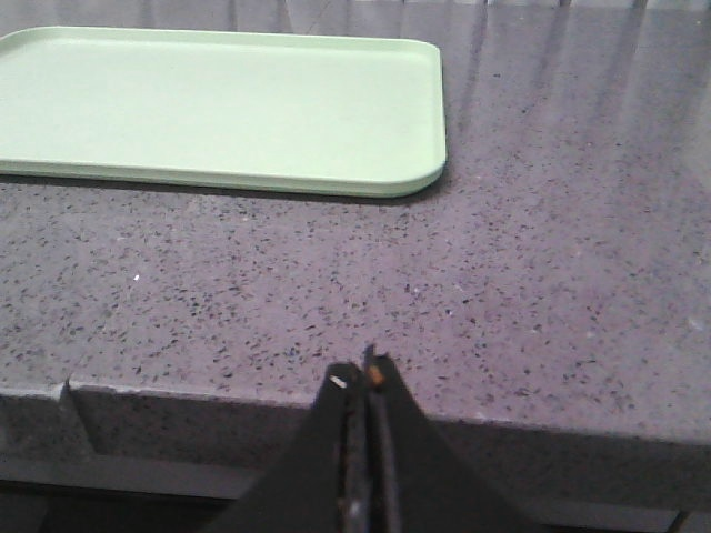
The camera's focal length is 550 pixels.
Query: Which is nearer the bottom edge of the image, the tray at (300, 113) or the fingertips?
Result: The fingertips.
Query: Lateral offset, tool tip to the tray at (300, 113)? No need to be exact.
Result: 4 centimeters to the left.
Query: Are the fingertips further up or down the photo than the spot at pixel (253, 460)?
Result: Up.
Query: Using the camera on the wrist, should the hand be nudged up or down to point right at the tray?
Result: Up.
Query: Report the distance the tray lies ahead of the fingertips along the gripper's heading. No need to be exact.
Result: Around 27 centimeters.
